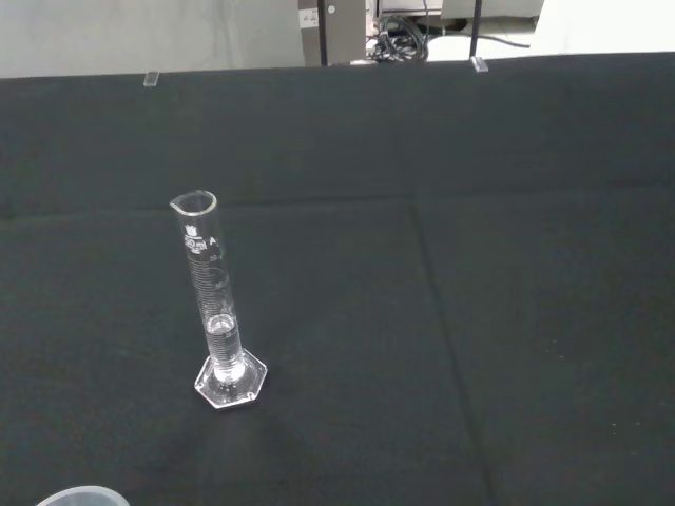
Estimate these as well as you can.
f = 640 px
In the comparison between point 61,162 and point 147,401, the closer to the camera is point 147,401.
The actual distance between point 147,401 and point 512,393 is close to 312 mm.
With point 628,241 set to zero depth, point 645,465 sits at -194 mm.
